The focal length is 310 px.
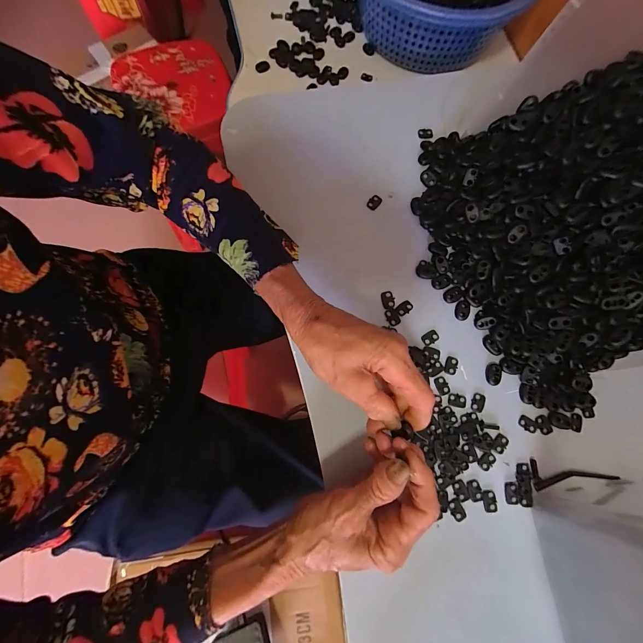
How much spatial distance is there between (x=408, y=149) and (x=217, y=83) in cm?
64.1

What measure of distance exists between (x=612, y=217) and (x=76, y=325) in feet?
1.56

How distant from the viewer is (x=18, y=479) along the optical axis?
0.742 ft

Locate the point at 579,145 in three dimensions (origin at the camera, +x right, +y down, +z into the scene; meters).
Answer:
(0.243, -0.166, 0.296)

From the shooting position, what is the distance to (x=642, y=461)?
30.7 centimetres

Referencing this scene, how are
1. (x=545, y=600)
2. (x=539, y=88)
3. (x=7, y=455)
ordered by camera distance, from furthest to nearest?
1. (x=539, y=88)
2. (x=545, y=600)
3. (x=7, y=455)

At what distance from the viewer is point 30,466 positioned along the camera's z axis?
23.4 cm

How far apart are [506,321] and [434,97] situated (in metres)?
0.28

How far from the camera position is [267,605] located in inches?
18.18

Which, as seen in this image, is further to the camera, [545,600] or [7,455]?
[545,600]

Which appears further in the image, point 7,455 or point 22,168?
point 7,455

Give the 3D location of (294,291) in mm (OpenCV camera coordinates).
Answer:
(-22, -24, 250)

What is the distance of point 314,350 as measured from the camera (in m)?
0.23

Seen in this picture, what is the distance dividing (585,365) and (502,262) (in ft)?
0.42

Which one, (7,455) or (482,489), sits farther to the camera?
(482,489)

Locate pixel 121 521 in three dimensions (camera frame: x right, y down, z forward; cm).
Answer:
(-23.4, 23.4, 36.8)

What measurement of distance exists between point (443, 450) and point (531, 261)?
0.678 ft

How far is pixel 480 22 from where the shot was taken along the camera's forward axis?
0.41m

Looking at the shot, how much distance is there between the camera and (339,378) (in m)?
0.23

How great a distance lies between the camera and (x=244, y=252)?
265 mm

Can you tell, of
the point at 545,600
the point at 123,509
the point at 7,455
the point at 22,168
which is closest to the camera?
the point at 22,168

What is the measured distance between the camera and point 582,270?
29.9 cm

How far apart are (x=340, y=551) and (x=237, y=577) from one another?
0.09 m
